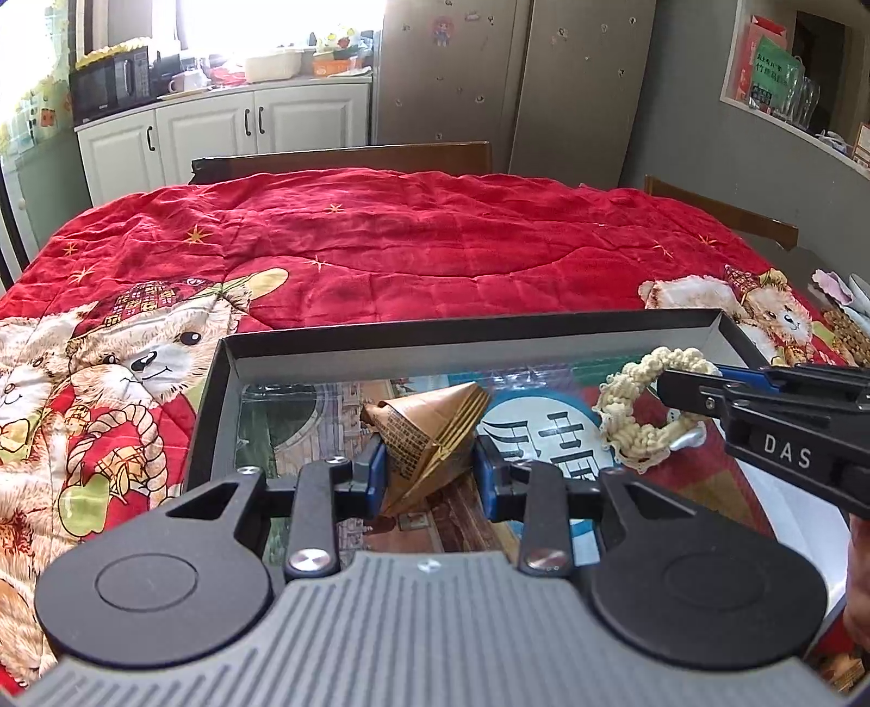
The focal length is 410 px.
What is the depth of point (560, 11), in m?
0.889
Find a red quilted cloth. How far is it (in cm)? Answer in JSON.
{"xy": [116, 320], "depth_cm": 22.9}
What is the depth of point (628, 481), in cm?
8.8
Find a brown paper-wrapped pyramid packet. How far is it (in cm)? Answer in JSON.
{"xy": [427, 430], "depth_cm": 13.5}
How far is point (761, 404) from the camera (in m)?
0.108
